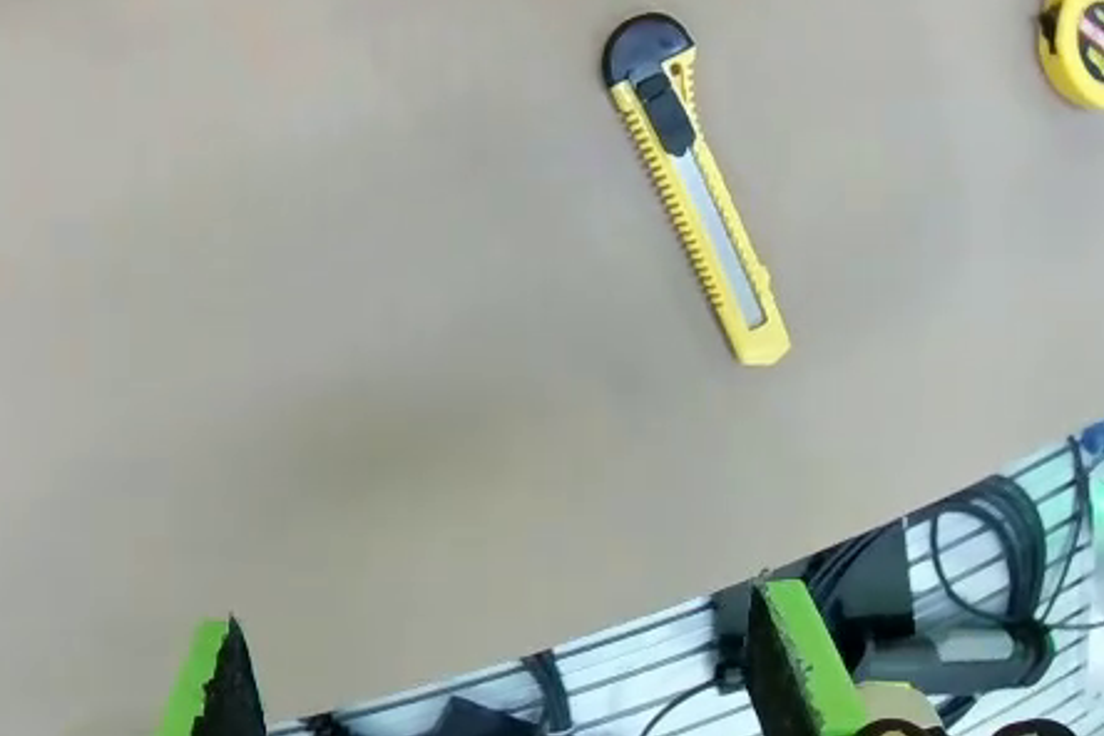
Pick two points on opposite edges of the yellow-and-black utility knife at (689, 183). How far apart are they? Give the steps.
Actual size ≈ 14.3 cm
Edge pixels: (635, 19), (750, 364)
Size in pixels = √((750 - 635)² + (364 - 19)²) = 364 px
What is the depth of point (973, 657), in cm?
50.1
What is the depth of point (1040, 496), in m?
0.538
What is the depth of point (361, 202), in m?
0.338
